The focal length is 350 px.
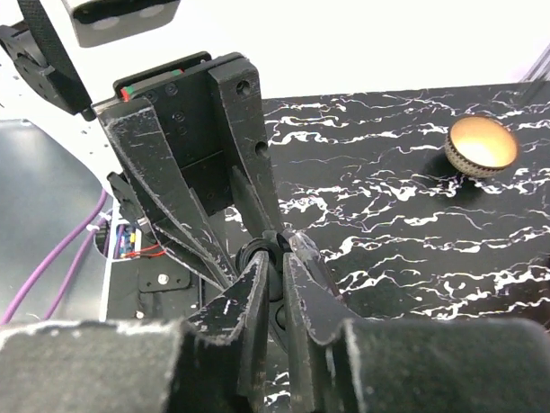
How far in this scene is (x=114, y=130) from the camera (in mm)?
146

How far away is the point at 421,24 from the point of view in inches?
24.65

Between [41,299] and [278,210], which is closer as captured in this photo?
[278,210]

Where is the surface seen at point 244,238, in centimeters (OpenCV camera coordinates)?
(-4.4, 4.8, 52.2)

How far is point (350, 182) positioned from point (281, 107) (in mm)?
201

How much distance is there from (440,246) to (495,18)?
43.9 cm

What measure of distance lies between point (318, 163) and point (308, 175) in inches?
1.20

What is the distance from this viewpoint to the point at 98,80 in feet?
0.743

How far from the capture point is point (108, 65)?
0.221 meters

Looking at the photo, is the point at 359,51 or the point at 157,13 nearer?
the point at 157,13

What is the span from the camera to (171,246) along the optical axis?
0.215m

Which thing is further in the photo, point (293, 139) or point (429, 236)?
point (293, 139)

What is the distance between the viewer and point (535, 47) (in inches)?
27.31

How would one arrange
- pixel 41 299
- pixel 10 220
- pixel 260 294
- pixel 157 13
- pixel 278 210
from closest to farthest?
pixel 260 294
pixel 157 13
pixel 278 210
pixel 41 299
pixel 10 220

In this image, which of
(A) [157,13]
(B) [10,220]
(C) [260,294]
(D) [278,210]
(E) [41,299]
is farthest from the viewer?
(B) [10,220]

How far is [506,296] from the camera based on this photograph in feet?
1.585

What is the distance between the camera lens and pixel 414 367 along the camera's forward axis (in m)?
0.031

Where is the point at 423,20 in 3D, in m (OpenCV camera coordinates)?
(0.263, -0.329, 0.620)

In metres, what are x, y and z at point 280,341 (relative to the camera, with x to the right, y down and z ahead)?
(0.003, 0.068, 0.176)

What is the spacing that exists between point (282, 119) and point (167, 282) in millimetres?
353

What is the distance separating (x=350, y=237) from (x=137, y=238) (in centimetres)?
31.4

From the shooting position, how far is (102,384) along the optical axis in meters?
0.031

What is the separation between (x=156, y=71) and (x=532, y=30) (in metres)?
0.779
